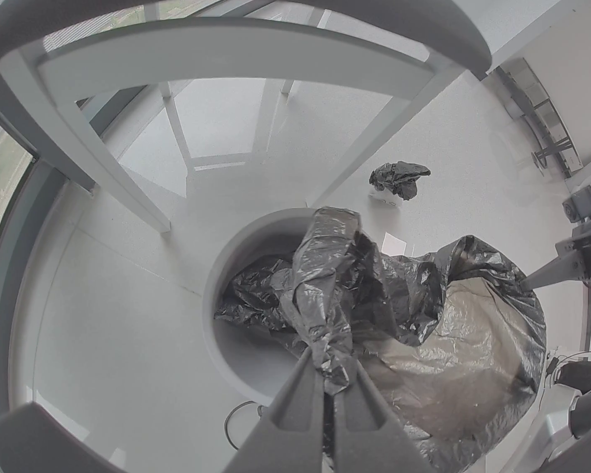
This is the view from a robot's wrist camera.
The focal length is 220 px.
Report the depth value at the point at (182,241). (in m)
about 0.431m

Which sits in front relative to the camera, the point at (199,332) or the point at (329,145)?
the point at (199,332)

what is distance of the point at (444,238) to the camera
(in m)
about 0.597m

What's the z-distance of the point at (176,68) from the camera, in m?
about 0.115m

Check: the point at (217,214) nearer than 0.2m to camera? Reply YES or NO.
NO

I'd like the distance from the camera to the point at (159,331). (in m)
about 0.383m

